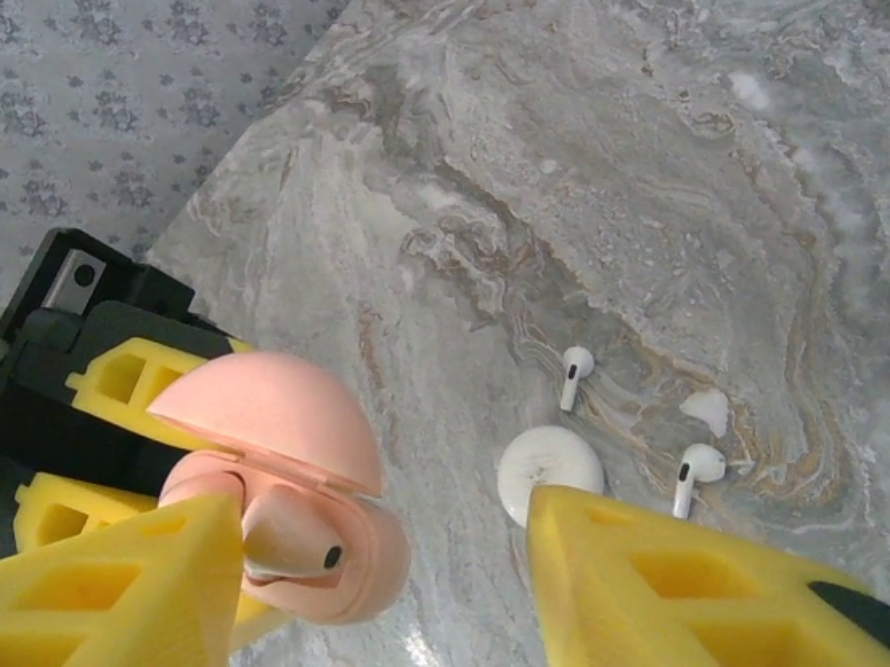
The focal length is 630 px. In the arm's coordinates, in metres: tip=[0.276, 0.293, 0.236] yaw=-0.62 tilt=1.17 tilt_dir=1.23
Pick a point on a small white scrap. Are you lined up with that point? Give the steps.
Small white scrap: pixel (704, 409)
Going straight down, the gripper lands at: (705, 654)
Offset right in the picture ≈ 0.030 m
Offset up in the picture ≈ 0.093 m
Picture right, in the arm's axes = (cos(yaw), sin(yaw)) = (cos(-0.62), sin(-0.62)) = (0.814, -0.581)
Picture up, in the arm's axes = (-sin(yaw), cos(yaw)) = (0.581, 0.814)
Move = offset right × picture right + offset up × picture up = 0.030 × (0.814, -0.581) + 0.093 × (0.581, 0.814) = (0.078, 0.058) m
New position = tip + move = (0.276, 0.293) + (0.078, 0.058) = (0.354, 0.351) m
Length of the move = √(0.078² + 0.058²) = 0.097 m
Lined up (within 0.02 m)? 0.097 ≥ 0.02, so no
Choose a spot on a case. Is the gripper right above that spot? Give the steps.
Case: pixel (386, 555)
Going straight down, the gripper lands at: (705, 654)
Offset right in the picture ≈ -0.007 m
Offset up in the picture ≈ -0.002 m
Picture right, in the arm's axes = (cos(yaw), sin(yaw)) = (cos(-0.62), sin(-0.62)) = (0.814, -0.581)
Picture up, in the arm's axes = (-sin(yaw), cos(yaw)) = (0.581, 0.814)
Move = offset right × picture right + offset up × picture up = -0.007 × (0.814, -0.581) + (-0.002) × (0.581, 0.814) = (-0.007, 0.002) m
New position = tip + move = (0.276, 0.293) + (-0.007, 0.002) = (0.269, 0.295) m
Length of the move = √((-0.007)² + 0.002²) = 0.007 m
Lined up (within 0.02 m)? 0.007 < 0.02, so yes
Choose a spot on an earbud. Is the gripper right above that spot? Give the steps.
Earbud: pixel (289, 531)
Going straight down, the gripper lands at: (705, 654)
Offset right in the picture ≈ -0.015 m
Offset up in the picture ≈ 0.000 m
Picture right, in the arm's axes = (cos(yaw), sin(yaw)) = (cos(-0.62), sin(-0.62)) = (0.814, -0.581)
Picture up, in the arm's axes = (-sin(yaw), cos(yaw)) = (0.581, 0.814)
Move = offset right × picture right + offset up × picture up = -0.015 × (0.814, -0.581) + 0.000 × (0.581, 0.814) = (-0.012, 0.009) m
New position = tip + move = (0.276, 0.293) + (-0.012, 0.009) = (0.264, 0.302) m
Length of the move = √((-0.012)² + 0.009²) = 0.015 m
Lined up (within 0.02 m)? 0.015 < 0.02, so yes
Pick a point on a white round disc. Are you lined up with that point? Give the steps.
White round disc: pixel (550, 471)
Going straight down, the gripper lands at: (705, 654)
Offset right in the picture ≈ -0.040 m
Offset up in the picture ≈ 0.075 m
Picture right, in the arm's axes = (cos(yaw), sin(yaw)) = (cos(-0.62), sin(-0.62)) = (0.814, -0.581)
Picture up, in the arm's axes = (-sin(yaw), cos(yaw)) = (0.581, 0.814)
Move = offset right × picture right + offset up × picture up = -0.040 × (0.814, -0.581) + 0.075 × (0.581, 0.814) = (0.011, 0.084) m
New position = tip + move = (0.276, 0.293) + (0.011, 0.084) = (0.287, 0.377) m
Length of the move = √(0.011² + 0.084²) = 0.085 m
Lined up (within 0.02 m)? 0.085 ≥ 0.02, so no
